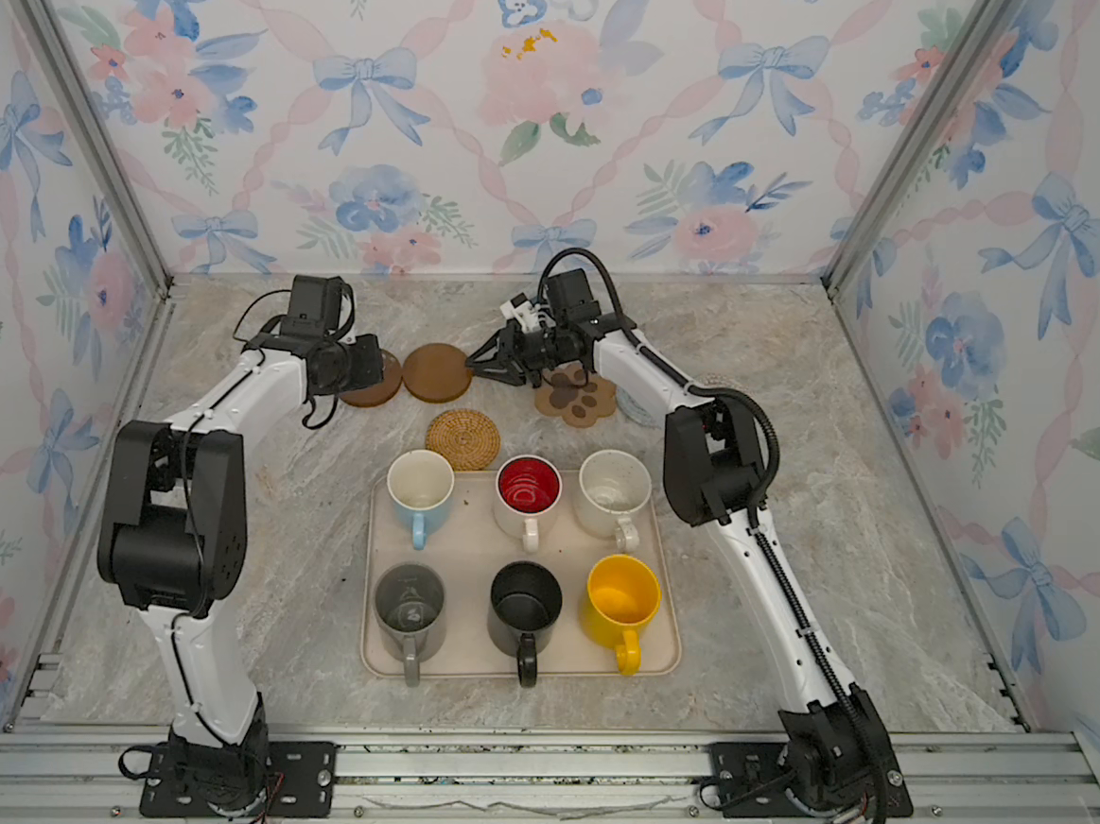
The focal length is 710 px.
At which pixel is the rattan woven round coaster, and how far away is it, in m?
(468, 439), 1.022 m
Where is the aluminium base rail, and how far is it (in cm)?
(413, 805), 74.2 cm
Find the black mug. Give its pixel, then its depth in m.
(523, 610), 0.866 m
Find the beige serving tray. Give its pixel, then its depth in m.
(469, 544), 0.930 m
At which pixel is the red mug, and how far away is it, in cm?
(528, 488), 94.6 cm
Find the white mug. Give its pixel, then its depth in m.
(615, 484), 0.935 m
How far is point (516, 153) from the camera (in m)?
1.081
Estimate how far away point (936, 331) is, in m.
1.015
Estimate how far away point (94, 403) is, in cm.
107.8
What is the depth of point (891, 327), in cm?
112.0
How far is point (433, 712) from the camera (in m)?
0.803
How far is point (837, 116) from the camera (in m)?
1.026
